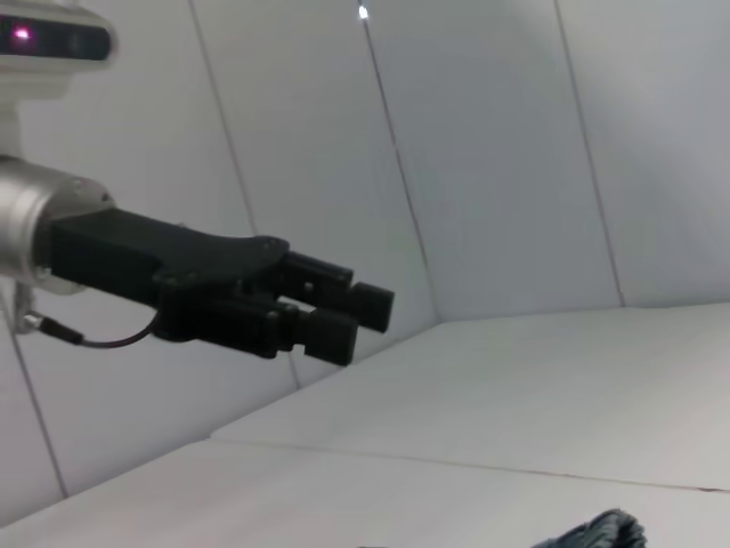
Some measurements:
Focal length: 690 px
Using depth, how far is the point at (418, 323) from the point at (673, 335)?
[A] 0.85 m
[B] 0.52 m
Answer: B
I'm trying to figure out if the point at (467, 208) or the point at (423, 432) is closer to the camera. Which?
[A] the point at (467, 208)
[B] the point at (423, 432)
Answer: B
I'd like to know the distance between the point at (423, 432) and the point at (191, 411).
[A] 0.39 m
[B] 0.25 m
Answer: A
